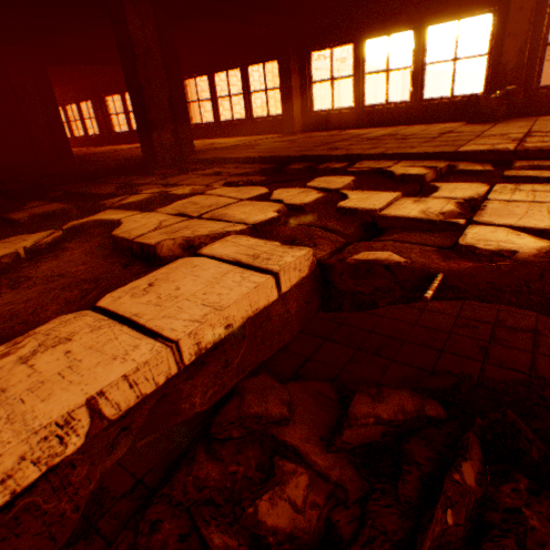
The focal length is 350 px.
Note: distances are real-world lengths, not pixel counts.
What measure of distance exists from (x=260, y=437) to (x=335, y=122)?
8345 mm

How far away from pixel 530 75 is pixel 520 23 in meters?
0.94

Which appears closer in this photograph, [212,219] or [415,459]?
[212,219]

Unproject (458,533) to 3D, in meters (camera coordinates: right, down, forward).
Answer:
(1.22, 1.72, 2.42)

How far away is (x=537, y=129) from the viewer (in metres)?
5.06

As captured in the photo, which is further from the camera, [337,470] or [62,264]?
[337,470]

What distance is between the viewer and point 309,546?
286 centimetres

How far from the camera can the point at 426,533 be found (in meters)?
2.24

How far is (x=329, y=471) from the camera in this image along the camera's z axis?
3.22 m

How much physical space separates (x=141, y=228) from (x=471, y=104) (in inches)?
279

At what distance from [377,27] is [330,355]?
24.2 feet

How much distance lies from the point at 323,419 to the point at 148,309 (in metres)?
2.99

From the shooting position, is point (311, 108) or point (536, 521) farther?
point (311, 108)

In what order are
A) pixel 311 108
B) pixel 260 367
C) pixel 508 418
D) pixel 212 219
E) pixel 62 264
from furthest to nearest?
pixel 311 108 > pixel 260 367 > pixel 508 418 > pixel 212 219 > pixel 62 264

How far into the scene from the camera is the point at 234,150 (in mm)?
6947

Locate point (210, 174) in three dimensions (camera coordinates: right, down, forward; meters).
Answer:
(-0.89, -1.37, 4.79)

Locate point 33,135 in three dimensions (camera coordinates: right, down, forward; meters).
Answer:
(-6.20, -3.58, 8.93)

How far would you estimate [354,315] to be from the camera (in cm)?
666

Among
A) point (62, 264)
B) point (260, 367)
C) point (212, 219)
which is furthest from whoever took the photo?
point (260, 367)

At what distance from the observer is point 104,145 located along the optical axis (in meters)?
15.6

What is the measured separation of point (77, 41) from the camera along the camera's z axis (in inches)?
330

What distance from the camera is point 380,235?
225 cm

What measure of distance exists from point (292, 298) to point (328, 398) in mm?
2826
